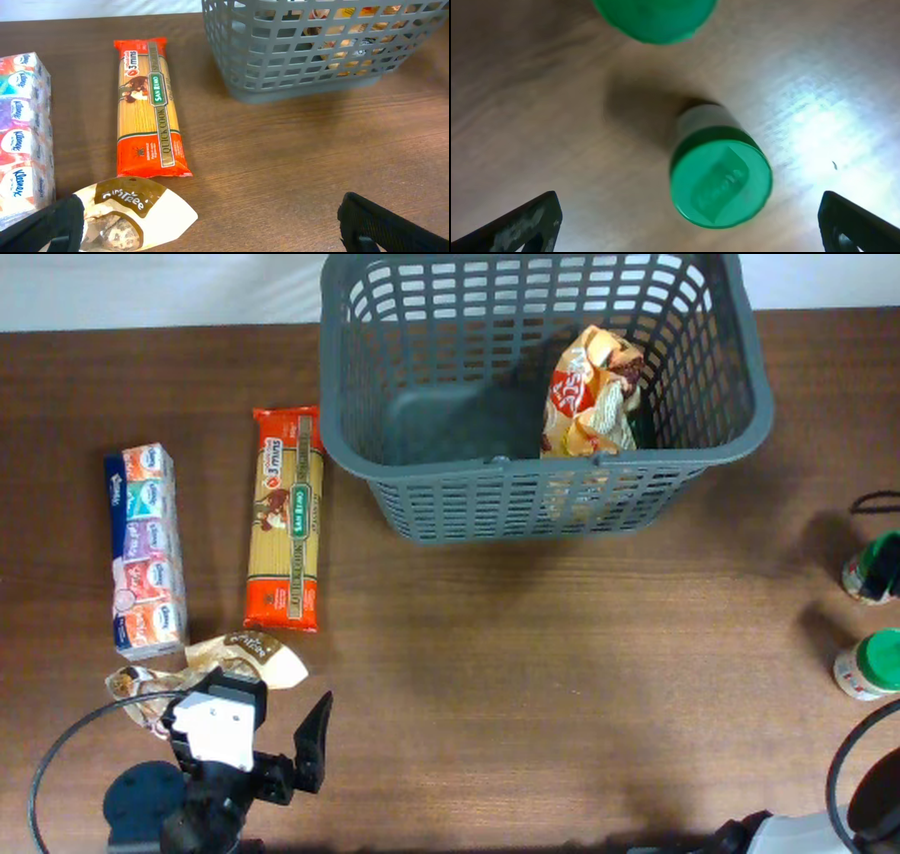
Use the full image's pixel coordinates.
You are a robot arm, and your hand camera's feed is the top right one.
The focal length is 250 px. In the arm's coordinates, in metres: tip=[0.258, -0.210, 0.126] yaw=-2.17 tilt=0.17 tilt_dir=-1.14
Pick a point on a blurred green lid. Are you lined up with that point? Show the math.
Blurred green lid: pixel (653, 2)
Where the gripper would land: (683, 142)
Error right in the picture ≈ -0.015 m
Error up in the picture ≈ 0.079 m
Picture right, in the arm's axes = (cos(yaw), sin(yaw)) = (cos(-2.17), sin(-2.17)) = (-0.564, -0.826)
Picture up, in the arm's axes = (-sin(yaw), cos(yaw)) = (0.826, -0.564)
Move = error right × picture right + error up × picture up = -0.015 × (-0.564, -0.826) + 0.079 × (0.826, -0.564) = (0.074, -0.032) m
New position = tip + move = (0.258, -0.210) + (0.074, -0.032) = (0.332, -0.242) m
Distance to move = √(0.074² + (-0.032)²) = 0.081 m
Lined up (within 0.02 m)? 0.081 ≥ 0.02, so no
